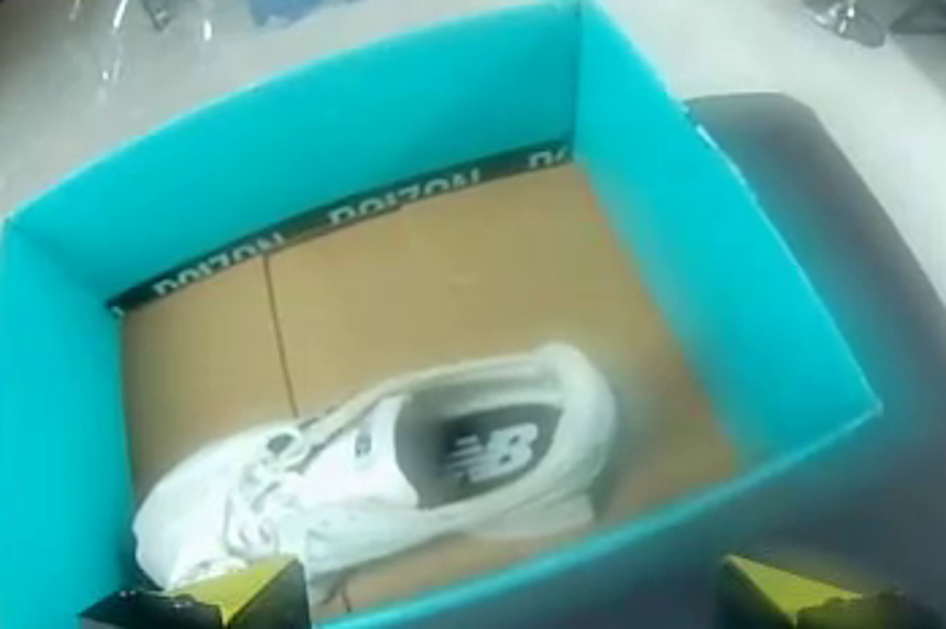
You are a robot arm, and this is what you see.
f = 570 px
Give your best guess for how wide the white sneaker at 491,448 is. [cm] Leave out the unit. 7.4
